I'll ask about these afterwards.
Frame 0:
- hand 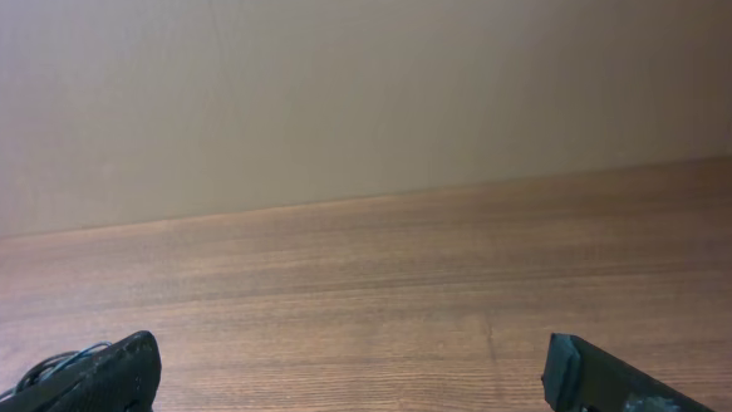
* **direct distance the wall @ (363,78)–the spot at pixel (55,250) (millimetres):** 543
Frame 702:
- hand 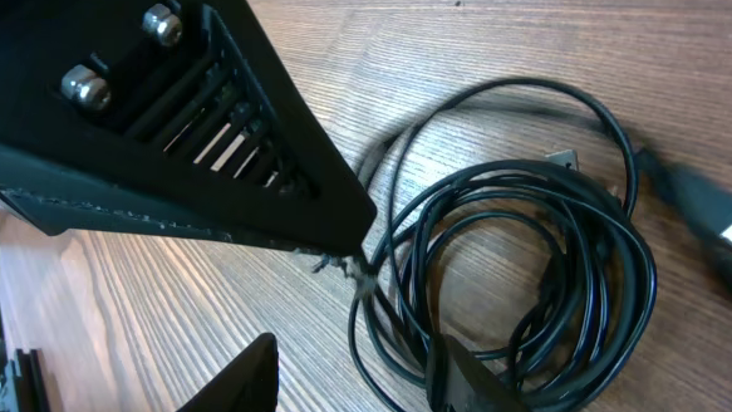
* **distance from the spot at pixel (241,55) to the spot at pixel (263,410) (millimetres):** 74
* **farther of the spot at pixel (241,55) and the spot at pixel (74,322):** spot at pixel (74,322)
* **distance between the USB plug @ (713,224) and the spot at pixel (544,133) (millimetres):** 73
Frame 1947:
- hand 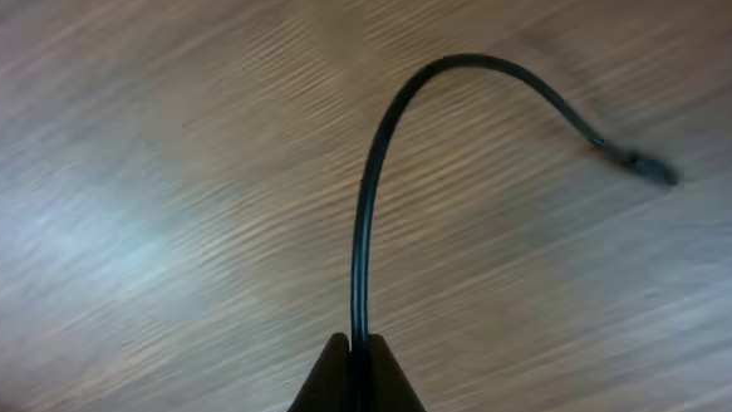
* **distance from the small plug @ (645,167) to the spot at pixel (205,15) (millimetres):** 180
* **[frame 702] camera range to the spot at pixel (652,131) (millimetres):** 166
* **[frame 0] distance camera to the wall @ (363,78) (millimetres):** 564
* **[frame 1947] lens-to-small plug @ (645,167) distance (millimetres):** 159
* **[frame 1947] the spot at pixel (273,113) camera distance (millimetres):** 159
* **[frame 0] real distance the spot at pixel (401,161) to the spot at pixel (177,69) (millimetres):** 346
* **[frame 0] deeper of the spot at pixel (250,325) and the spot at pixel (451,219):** spot at pixel (451,219)
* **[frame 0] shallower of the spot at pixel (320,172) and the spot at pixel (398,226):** spot at pixel (398,226)
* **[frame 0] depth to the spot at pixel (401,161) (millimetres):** 618
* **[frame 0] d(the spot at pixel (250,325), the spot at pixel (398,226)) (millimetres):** 229
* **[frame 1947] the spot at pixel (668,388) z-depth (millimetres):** 176
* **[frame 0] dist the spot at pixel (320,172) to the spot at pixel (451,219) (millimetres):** 215
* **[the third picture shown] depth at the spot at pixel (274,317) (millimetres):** 174
